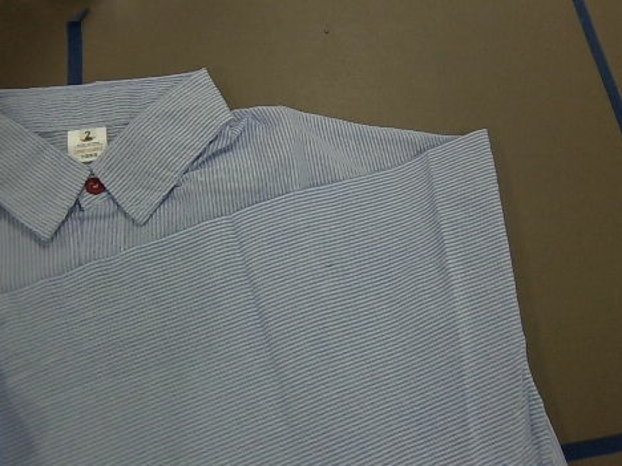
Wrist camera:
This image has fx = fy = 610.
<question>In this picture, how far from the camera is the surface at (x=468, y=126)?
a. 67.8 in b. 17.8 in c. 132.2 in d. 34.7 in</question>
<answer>b</answer>
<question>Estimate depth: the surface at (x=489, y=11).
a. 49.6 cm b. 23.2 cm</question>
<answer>a</answer>
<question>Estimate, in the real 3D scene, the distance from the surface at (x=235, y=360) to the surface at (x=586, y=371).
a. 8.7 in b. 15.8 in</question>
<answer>a</answer>
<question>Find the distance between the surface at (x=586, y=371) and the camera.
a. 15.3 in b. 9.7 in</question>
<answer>a</answer>
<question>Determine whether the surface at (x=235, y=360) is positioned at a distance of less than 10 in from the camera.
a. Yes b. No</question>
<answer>b</answer>
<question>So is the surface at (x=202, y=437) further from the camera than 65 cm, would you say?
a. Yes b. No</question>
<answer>b</answer>
